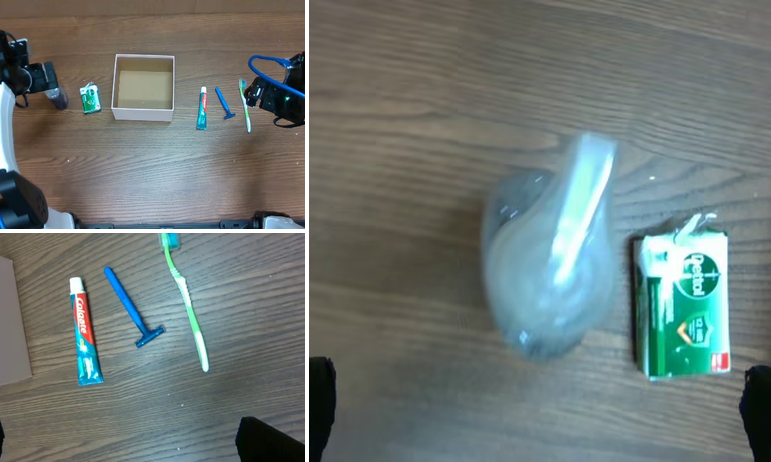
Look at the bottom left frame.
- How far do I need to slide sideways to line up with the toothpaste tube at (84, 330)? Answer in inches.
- Left by 1.7 in.
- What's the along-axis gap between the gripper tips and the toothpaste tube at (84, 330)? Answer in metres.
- 0.237 m.
